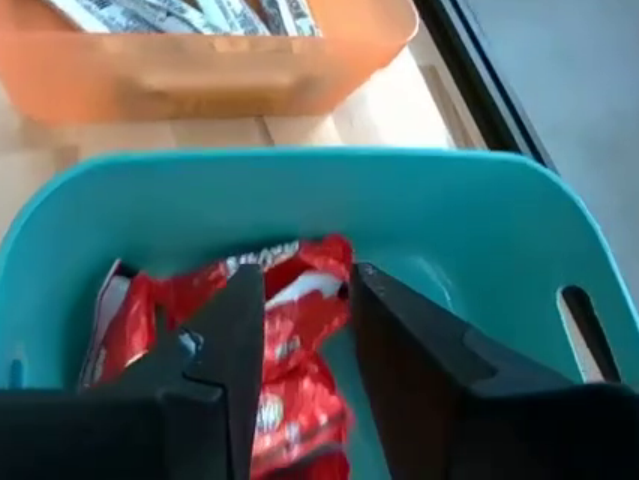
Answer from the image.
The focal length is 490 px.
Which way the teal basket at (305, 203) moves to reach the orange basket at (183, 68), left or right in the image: left.
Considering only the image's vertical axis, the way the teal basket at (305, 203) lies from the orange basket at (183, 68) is down.
